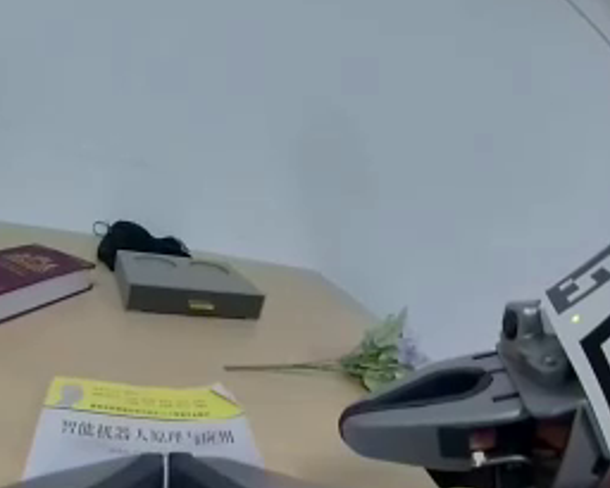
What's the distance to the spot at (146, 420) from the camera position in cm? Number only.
27
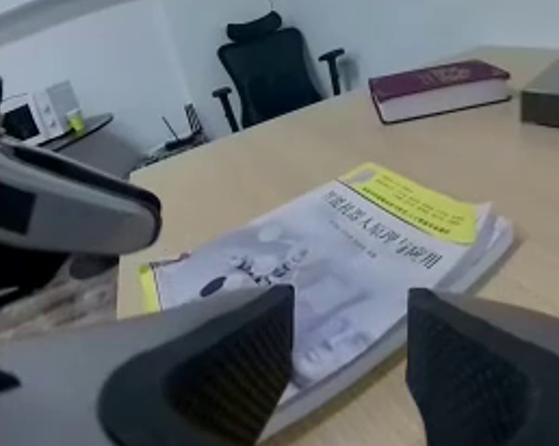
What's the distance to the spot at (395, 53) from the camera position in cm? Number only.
111
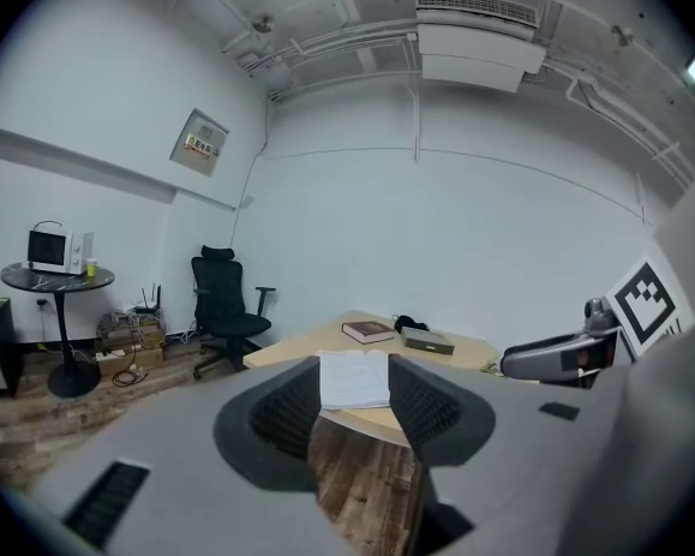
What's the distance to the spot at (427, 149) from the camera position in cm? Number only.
119
